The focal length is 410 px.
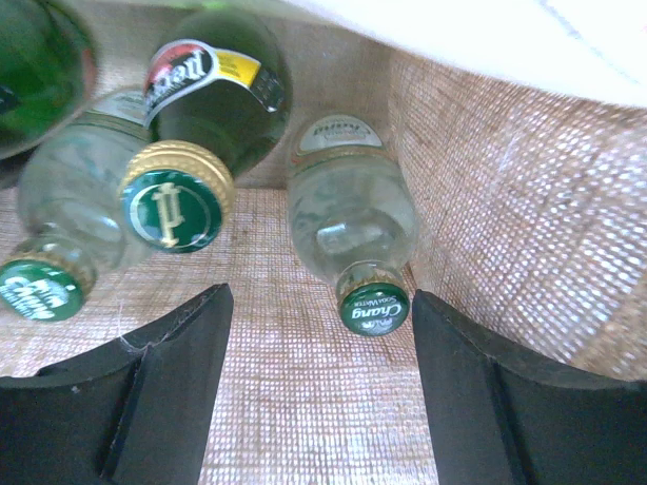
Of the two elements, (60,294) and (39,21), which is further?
(39,21)

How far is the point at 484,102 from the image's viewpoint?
0.129 meters

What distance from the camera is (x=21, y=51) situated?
0.180 m

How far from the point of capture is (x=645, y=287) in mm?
77

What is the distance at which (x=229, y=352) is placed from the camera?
0.168 meters

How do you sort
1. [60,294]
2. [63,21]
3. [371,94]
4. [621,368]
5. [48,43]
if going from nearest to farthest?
[621,368] → [60,294] → [48,43] → [63,21] → [371,94]

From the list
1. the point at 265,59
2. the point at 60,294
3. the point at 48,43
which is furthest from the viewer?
the point at 48,43

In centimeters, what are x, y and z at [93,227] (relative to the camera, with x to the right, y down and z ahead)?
(-9.0, -0.6, 16.2)

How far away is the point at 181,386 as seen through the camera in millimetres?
98

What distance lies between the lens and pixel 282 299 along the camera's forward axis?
0.198 metres

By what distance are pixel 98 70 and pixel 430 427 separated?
0.870 feet

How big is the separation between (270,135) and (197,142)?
0.157ft

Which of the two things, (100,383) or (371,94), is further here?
(371,94)

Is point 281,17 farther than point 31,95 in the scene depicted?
Yes

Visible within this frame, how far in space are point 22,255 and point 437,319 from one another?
0.436ft

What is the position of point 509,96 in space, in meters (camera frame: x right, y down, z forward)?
(0.053, -0.041, 0.116)

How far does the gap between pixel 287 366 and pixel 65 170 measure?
12.0 centimetres

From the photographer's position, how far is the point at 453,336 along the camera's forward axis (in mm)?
102

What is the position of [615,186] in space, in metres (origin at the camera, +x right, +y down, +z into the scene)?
(0.059, -0.011, 0.082)

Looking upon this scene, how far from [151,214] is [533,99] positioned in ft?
0.336

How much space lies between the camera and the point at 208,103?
0.143 meters

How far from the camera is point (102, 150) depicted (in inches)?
6.83
